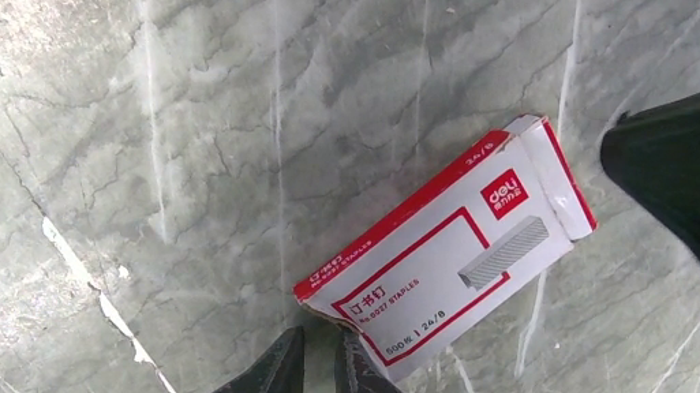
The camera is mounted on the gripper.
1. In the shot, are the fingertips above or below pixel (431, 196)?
below
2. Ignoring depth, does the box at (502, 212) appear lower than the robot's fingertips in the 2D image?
no
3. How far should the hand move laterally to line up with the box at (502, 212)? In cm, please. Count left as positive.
-4.8
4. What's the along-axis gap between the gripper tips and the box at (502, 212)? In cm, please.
1.9
